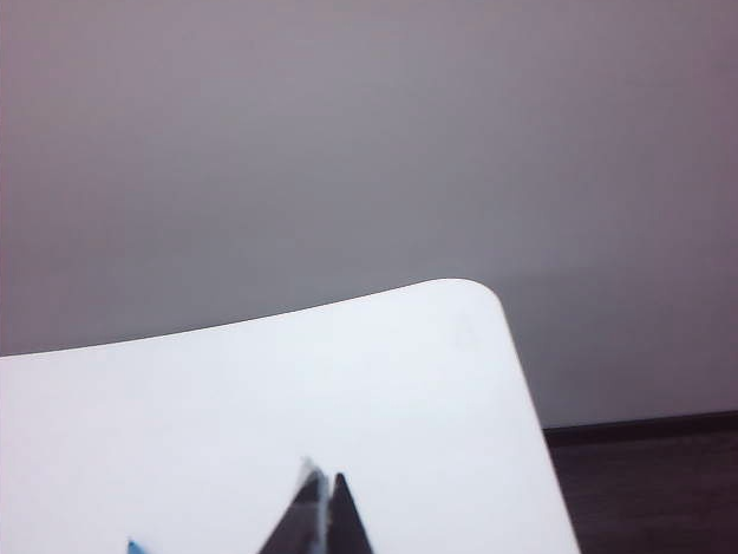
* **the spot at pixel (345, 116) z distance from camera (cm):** 74
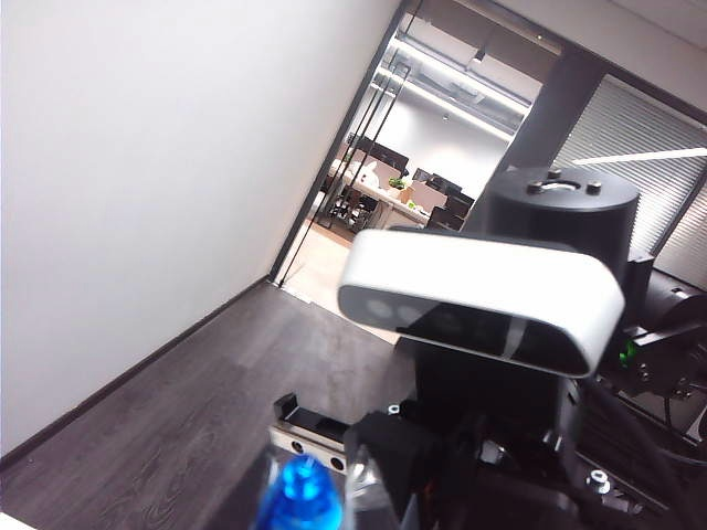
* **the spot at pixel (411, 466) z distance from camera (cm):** 17
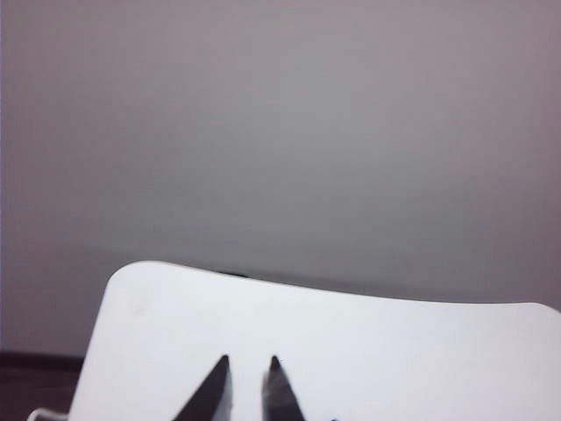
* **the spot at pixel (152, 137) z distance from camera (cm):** 78
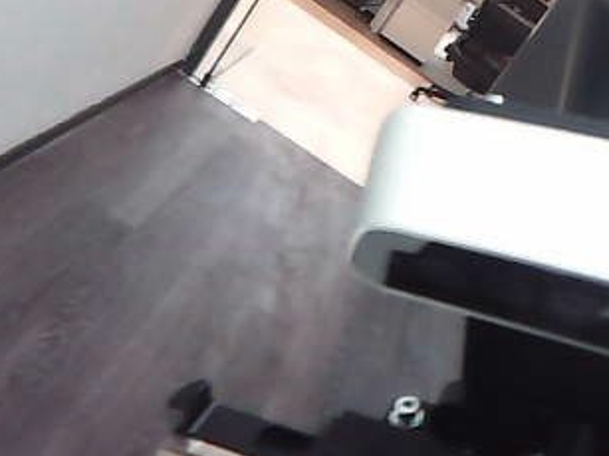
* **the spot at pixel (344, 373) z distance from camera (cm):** 241
